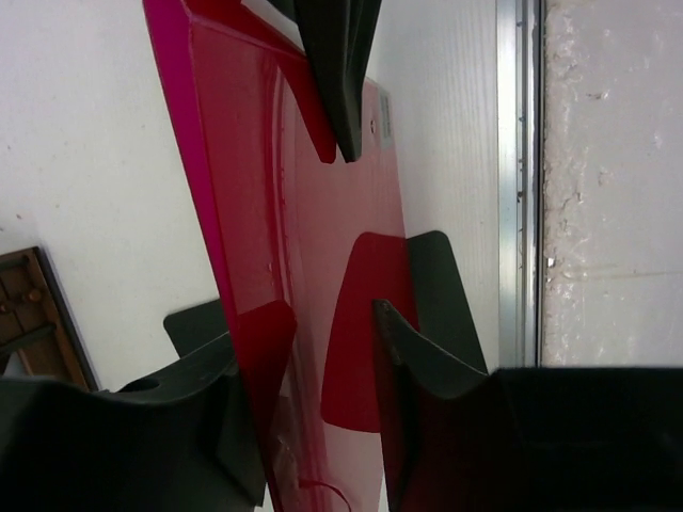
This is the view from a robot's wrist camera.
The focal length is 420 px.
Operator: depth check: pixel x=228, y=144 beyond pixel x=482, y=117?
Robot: No
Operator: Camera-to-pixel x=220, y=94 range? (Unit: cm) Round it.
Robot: Approx. 9 cm
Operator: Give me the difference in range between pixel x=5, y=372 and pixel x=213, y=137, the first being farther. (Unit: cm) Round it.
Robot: Approx. 32 cm
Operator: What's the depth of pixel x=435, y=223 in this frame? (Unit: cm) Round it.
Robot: Approx. 40 cm
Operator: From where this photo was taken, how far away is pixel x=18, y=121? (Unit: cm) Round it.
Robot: Approx. 41 cm
